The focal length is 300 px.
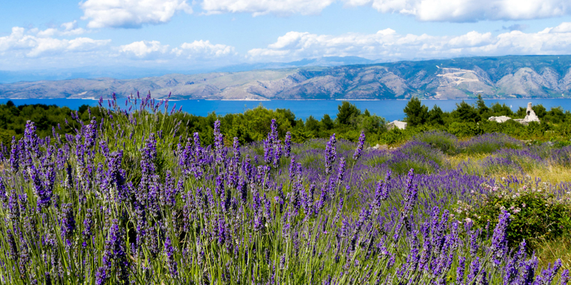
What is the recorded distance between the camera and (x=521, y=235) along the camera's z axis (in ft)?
10.2

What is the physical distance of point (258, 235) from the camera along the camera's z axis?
1812 mm

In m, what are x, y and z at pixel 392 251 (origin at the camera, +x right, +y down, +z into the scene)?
(0.72, 0.74, 2.05)

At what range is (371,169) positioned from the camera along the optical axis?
525 centimetres

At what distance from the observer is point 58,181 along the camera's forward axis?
327cm

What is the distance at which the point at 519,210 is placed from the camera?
3.07 metres

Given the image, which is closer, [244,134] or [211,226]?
[211,226]

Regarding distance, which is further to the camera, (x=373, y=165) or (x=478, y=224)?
(x=373, y=165)

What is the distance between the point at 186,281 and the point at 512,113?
22.0m

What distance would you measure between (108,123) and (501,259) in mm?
5002

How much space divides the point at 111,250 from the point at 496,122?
13.0 meters

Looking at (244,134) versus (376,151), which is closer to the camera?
(376,151)

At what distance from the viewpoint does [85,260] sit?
55.2 inches

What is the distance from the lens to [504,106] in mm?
18703

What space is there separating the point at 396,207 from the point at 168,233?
2.83m

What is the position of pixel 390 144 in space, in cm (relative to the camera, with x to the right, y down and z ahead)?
(352, 6, 1012)

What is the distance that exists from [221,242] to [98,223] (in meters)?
1.07

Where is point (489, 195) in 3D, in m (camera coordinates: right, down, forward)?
(2.37, 0.62, 3.52)

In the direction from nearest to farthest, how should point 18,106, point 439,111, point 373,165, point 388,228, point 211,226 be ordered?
point 211,226 → point 388,228 → point 373,165 → point 18,106 → point 439,111

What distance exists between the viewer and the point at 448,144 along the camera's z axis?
8273 mm

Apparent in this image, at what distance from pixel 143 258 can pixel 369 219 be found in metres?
1.70

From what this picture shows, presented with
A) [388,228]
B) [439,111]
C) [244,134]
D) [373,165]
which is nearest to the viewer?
[388,228]

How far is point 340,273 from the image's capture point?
1.77 metres
